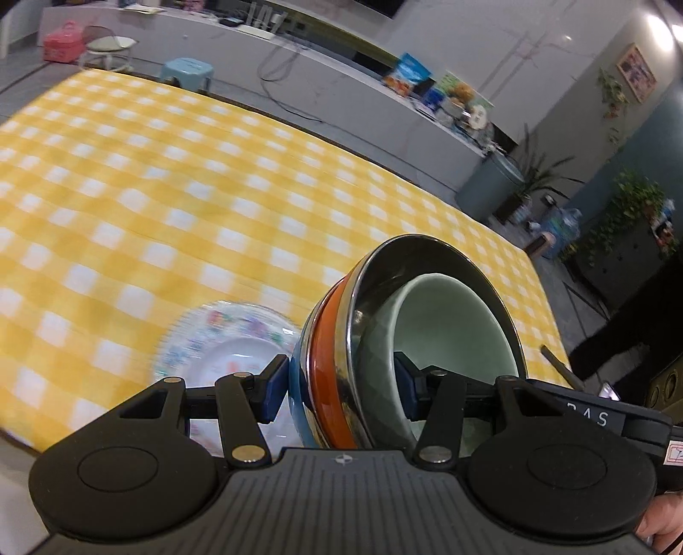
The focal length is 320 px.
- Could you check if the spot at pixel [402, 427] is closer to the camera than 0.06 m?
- no
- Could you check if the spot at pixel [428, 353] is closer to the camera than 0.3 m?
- yes
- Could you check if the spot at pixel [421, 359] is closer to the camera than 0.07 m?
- no
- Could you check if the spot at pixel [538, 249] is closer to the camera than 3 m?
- yes
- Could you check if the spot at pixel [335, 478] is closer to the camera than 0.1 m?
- yes
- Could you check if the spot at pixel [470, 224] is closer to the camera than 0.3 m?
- no
